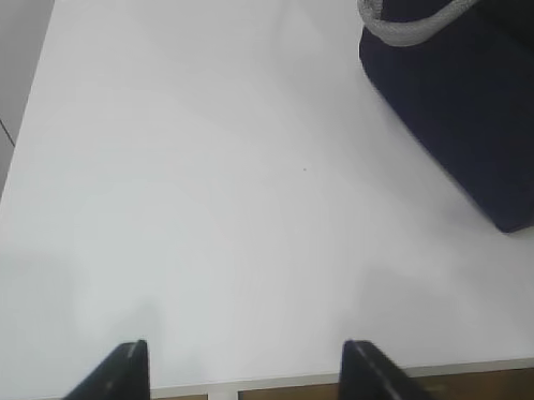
The TCP must translate sideways to align with the bag at (478, 75), by 150 mm to the right.
In image space, the end effector points at the bag at (478, 75) after moving up.
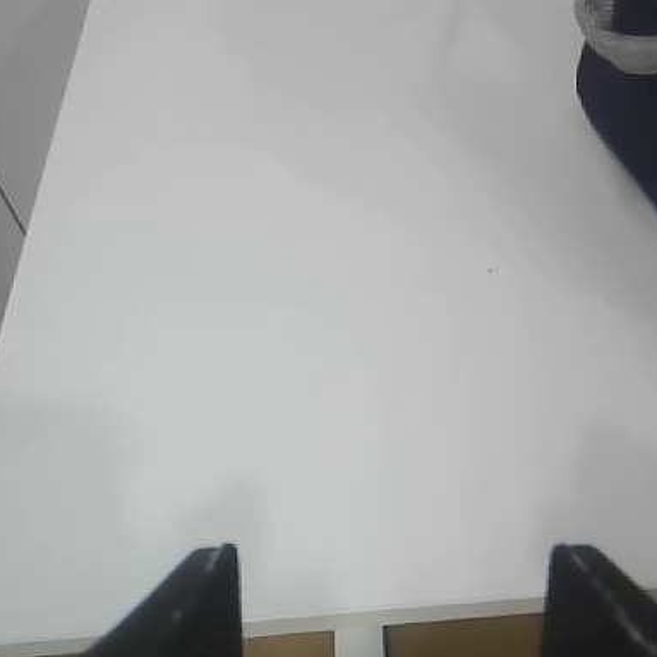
The TCP must translate sideways to align with the grey webbing handle at (635, 52), by 93 mm to the right.
In image space, the end effector points at the grey webbing handle at (635, 52) after moving up.
